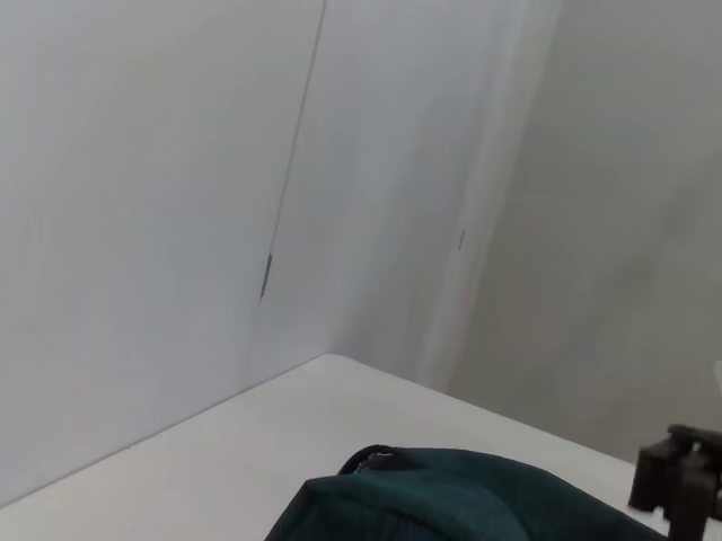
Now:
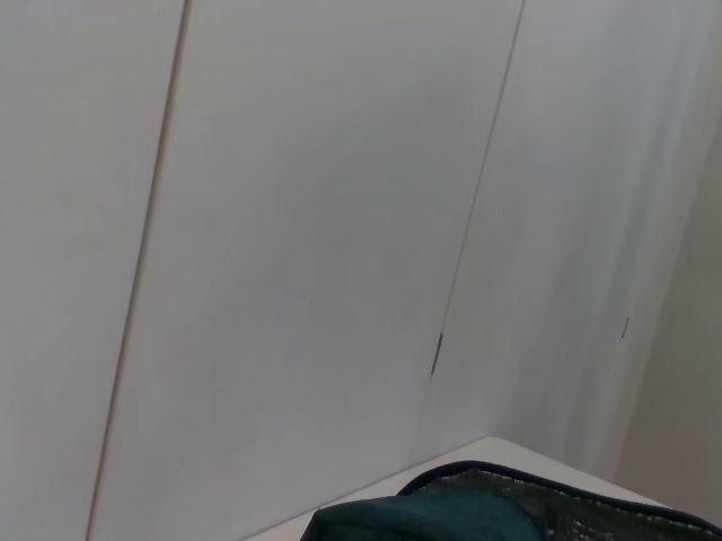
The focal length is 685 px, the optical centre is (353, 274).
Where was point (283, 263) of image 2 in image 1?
[66, 181]
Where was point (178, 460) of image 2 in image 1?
out of view
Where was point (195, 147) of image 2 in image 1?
out of view
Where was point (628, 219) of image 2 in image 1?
[464, 133]
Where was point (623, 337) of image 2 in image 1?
[458, 249]
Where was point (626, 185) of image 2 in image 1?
[462, 99]
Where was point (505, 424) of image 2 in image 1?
[343, 339]
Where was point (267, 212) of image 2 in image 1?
[38, 120]
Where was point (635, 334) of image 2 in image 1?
[470, 245]
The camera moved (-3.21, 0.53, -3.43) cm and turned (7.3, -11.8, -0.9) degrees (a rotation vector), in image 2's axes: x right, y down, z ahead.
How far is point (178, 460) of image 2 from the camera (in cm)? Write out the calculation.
Same point in image 1: out of view, so can't triangulate
Estimated depth ≈ 43.2 cm
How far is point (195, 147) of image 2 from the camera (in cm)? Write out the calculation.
Same point in image 1: out of view, so can't triangulate
Estimated depth ≈ 37.8 cm
